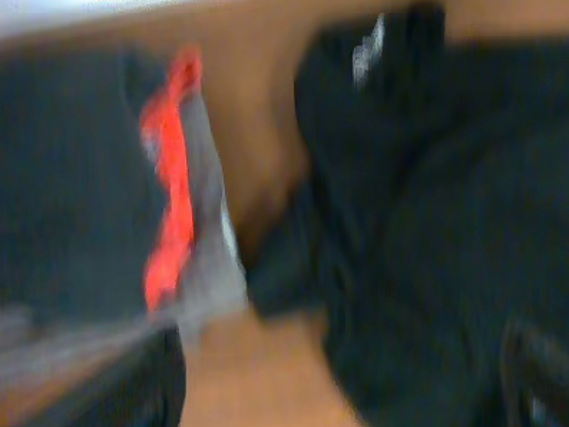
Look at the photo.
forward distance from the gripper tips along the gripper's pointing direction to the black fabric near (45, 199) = 0.250 m
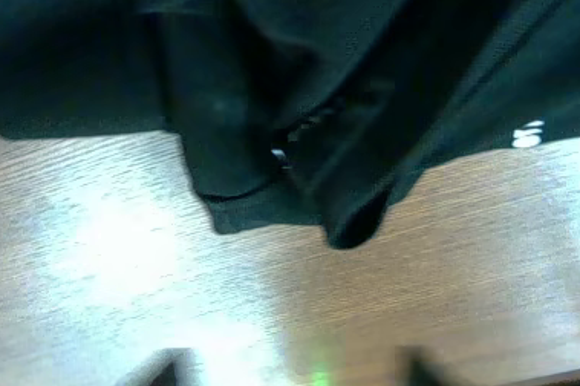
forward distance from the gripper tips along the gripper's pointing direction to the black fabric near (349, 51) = 0.072 m
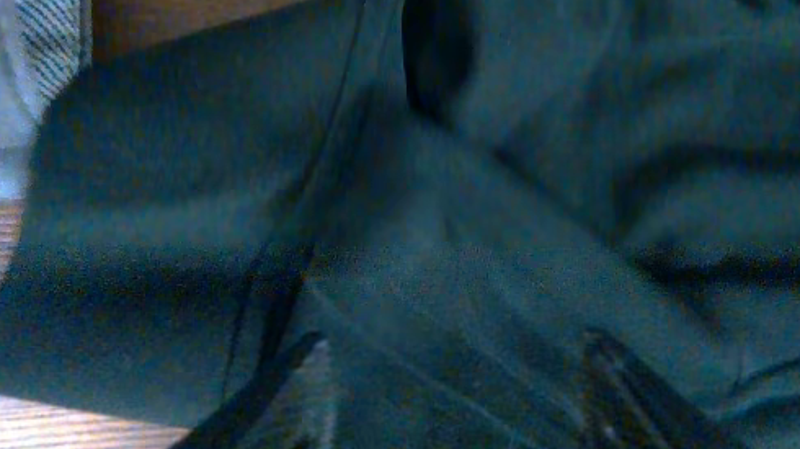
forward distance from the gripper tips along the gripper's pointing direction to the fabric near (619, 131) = 0.117 m
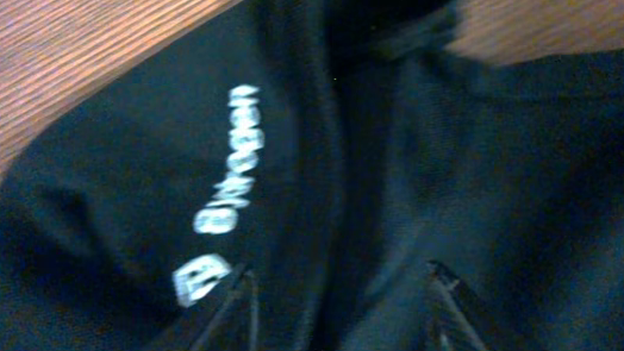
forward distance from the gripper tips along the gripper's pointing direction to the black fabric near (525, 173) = 0.046 m
